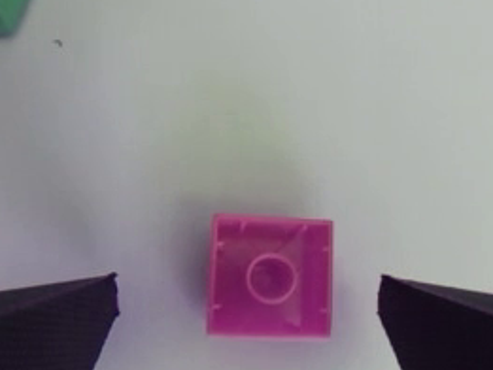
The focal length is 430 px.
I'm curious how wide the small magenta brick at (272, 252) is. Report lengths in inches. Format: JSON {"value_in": 1.2}
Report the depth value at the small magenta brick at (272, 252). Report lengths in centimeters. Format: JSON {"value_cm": 11.3}
